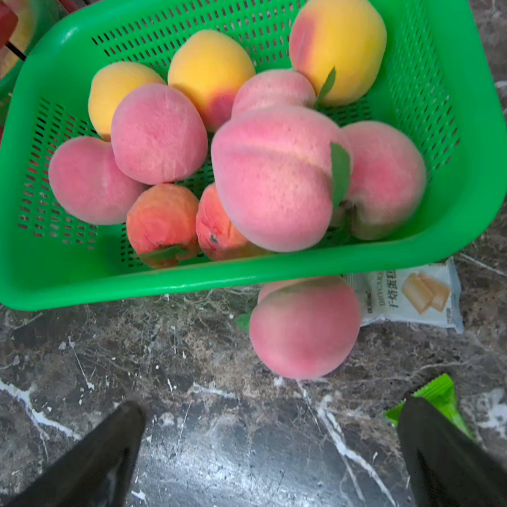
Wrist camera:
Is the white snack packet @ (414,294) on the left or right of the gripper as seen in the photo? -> My answer: right.
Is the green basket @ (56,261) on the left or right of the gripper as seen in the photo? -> My answer: left.
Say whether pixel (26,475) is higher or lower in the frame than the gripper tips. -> In the frame, pixel (26,475) appears lower than the gripper tips.
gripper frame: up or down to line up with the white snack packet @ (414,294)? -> Go down.
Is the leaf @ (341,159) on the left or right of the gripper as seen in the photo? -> My answer: right.
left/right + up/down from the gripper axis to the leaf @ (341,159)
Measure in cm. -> Move the gripper 3.1 centimeters right and 6.4 centimeters up.
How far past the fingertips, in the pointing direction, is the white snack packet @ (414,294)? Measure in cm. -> 12.0 centimeters ahead.
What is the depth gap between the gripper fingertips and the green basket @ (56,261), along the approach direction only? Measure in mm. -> The green basket @ (56,261) is 167 millimeters ahead.
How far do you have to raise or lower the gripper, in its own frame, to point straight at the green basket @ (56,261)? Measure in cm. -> It's 3.7 centimeters down.
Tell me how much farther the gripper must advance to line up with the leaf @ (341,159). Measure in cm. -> 8.0 centimeters or so.
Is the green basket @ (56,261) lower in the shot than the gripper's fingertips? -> No.
